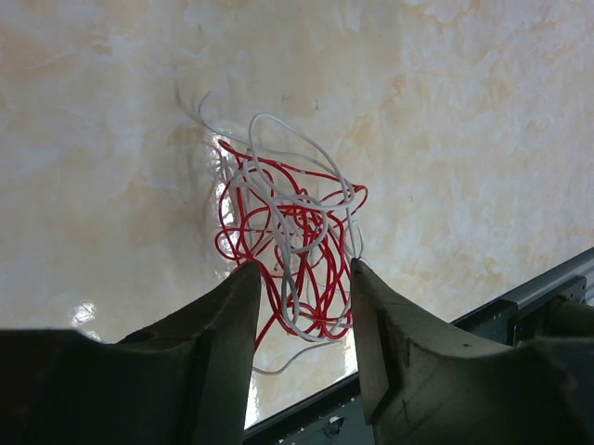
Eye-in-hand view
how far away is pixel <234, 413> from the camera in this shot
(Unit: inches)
Around 3.9 in
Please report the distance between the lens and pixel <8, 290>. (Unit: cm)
Around 14.5 cm
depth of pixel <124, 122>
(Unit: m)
Around 0.159 m
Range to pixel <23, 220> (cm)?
Around 14.4 cm
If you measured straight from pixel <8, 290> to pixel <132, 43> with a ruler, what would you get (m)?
Around 0.115 m
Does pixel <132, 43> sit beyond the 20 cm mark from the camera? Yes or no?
No
